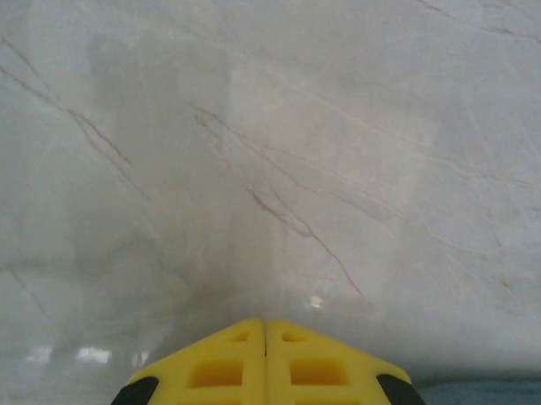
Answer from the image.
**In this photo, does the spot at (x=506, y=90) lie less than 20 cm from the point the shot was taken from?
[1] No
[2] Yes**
[2] Yes

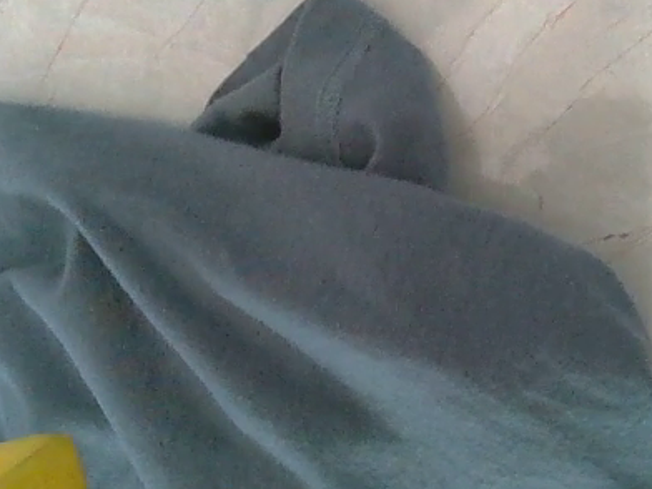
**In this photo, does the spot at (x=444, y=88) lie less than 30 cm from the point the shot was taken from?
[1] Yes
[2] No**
[1] Yes

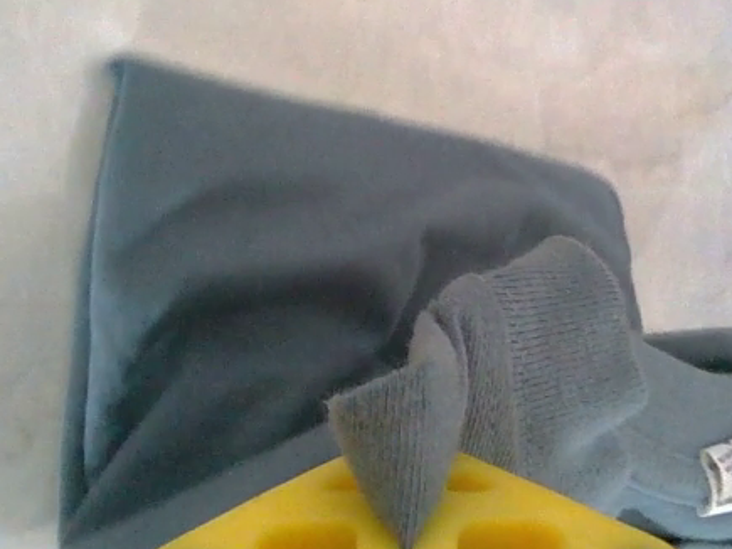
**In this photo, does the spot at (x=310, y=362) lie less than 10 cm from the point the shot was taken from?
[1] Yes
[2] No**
[2] No

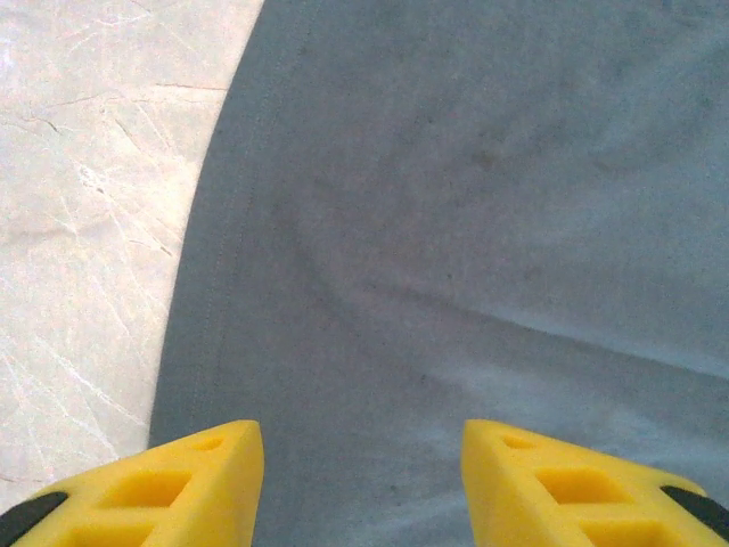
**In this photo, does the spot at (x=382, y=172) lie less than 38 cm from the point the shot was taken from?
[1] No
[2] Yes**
[2] Yes

